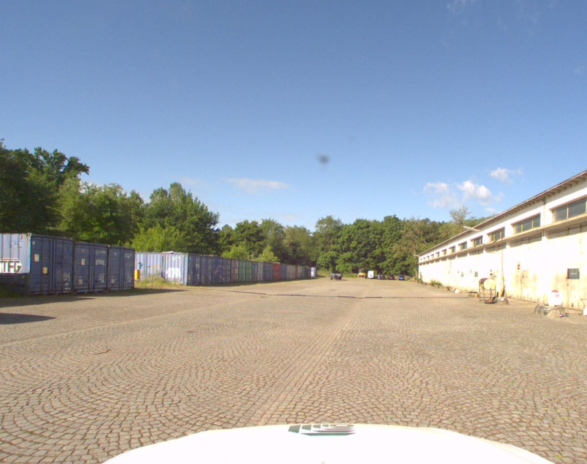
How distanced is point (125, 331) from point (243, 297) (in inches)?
560

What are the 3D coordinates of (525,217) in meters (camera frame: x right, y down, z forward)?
(13.67, -0.82, 23.02)

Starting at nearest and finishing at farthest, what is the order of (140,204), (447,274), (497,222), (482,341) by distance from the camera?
(482,341) < (497,222) < (447,274) < (140,204)

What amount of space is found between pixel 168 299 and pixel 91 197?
3958 cm

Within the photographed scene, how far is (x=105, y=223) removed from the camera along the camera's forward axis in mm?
53828

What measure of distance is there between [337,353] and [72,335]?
222 inches

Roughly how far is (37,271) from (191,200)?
202 feet

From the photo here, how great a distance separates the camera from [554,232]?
62.6 ft

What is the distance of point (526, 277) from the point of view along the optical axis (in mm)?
22555

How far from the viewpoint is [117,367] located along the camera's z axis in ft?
19.0

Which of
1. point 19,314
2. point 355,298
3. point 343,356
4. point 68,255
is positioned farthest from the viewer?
point 355,298

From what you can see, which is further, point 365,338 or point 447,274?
point 447,274

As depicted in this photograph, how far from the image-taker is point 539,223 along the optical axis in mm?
21432

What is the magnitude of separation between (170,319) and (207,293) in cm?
1325

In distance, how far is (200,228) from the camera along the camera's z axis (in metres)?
77.3

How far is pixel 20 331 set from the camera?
9.21m

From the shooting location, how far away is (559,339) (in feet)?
28.5

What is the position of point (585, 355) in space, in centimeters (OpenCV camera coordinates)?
(537, 224, 689)

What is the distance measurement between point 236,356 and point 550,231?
19154mm

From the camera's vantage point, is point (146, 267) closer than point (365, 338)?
No

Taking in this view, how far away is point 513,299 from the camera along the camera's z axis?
23.7m

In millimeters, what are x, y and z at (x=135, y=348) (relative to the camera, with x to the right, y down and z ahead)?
(-2862, 2109, 7305)

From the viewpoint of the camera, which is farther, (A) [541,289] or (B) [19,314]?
(A) [541,289]
